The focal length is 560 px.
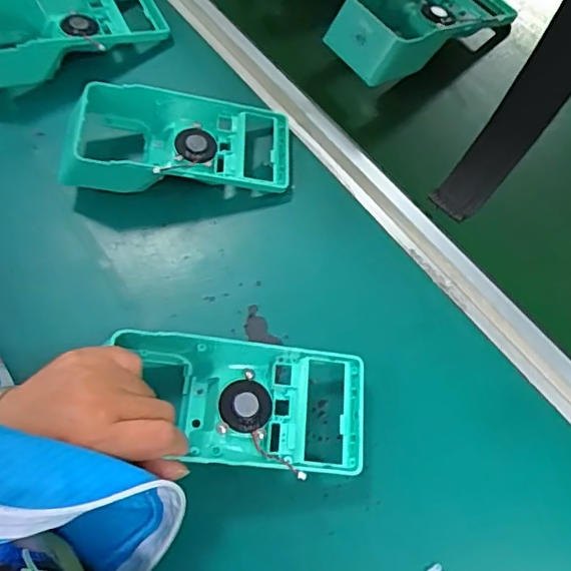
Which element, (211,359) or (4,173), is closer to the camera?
(211,359)

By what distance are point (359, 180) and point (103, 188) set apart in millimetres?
216

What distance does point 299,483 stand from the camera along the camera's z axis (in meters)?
0.35

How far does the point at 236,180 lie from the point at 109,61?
20.3cm

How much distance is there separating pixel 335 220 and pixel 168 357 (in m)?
0.17

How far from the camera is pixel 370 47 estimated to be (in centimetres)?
50.8

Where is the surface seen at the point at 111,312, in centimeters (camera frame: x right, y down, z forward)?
(-13.3, 2.0, 42.6)

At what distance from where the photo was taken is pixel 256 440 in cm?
36.5

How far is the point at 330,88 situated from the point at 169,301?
0.27 meters

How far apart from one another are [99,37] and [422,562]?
19.96 inches

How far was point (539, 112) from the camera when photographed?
25.4cm

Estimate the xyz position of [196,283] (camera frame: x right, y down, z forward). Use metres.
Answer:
(-0.070, -0.001, 0.437)

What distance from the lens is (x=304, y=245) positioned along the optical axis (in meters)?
0.45

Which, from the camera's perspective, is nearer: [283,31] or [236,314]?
[236,314]

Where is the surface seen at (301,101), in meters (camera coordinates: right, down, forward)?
(0.015, -0.172, 0.522)

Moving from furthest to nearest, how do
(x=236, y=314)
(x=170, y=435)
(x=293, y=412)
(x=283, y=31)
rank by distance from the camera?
(x=283, y=31) > (x=236, y=314) > (x=293, y=412) > (x=170, y=435)

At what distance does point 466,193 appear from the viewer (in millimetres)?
296

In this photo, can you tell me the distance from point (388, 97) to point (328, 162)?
0.318 feet

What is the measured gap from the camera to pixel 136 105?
1.559 ft

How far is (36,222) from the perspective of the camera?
0.48 metres

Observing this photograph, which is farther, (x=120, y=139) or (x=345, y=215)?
(x=120, y=139)

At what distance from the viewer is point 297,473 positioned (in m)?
0.35

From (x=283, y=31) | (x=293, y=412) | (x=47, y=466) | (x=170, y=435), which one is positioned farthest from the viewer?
(x=283, y=31)
